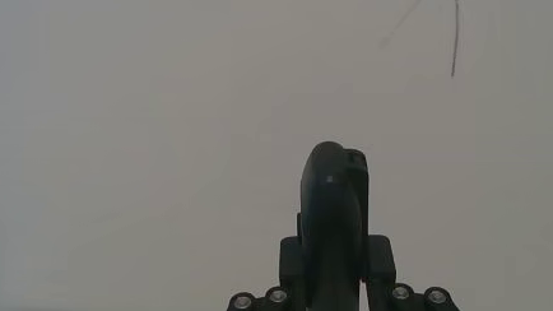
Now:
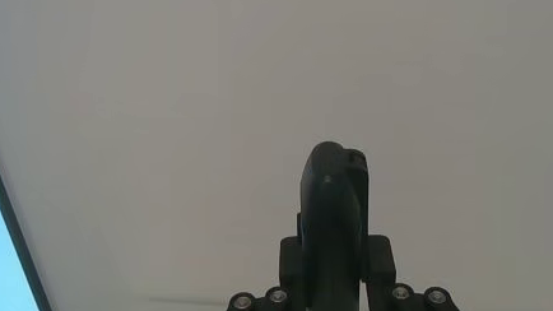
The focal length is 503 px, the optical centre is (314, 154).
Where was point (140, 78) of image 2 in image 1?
[36, 82]
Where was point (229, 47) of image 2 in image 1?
[135, 64]
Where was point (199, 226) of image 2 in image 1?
[84, 236]
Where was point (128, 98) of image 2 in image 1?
[19, 101]
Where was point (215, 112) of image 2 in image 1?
[114, 125]
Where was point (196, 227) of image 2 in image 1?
[81, 237]
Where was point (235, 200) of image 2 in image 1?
[125, 213]
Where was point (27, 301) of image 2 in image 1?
out of view
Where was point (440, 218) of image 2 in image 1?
hidden
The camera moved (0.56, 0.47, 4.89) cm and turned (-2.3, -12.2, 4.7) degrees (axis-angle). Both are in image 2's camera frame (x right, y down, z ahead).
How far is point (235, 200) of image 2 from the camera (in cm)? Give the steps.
Match in image 1: (125, 213)
Lens distortion: small
Without the rotation = (125, 213) rotated by (2.3, 12.2, -4.7) degrees = (244, 200)
Disparity in x = 244 − 235 = 9 px, too small to triangulate
Depth ≈ 69.5 cm
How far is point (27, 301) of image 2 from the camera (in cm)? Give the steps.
Match in image 1: out of view, so can't triangulate
Depth ≈ 112.5 cm
